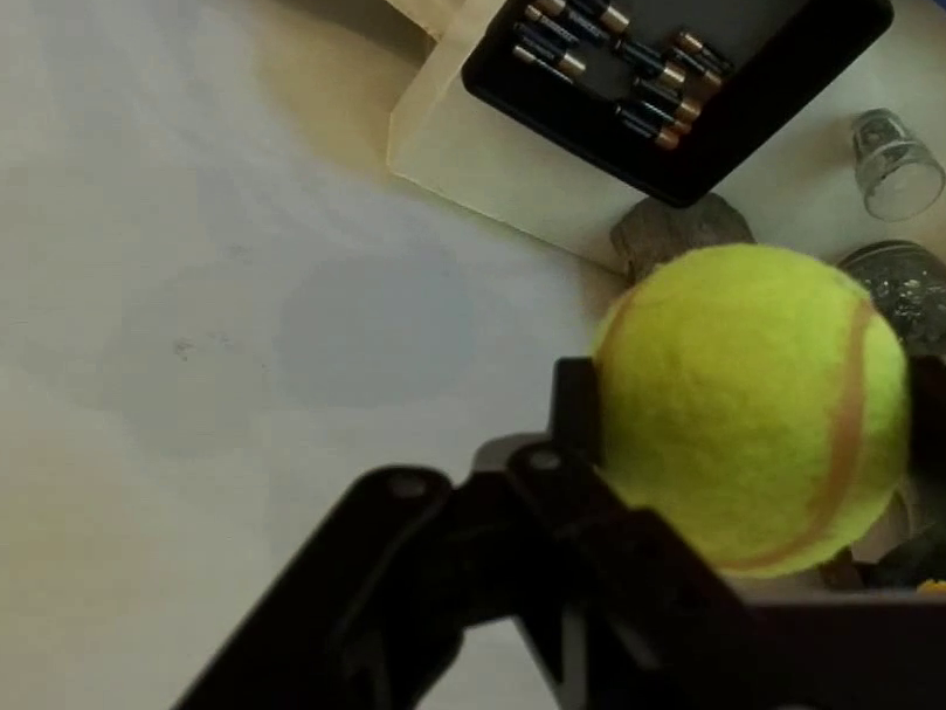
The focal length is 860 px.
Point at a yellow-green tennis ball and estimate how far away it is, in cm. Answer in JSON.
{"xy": [747, 349], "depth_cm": 14.9}
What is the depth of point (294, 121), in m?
0.516
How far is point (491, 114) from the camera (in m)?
0.525
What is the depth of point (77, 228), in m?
0.381
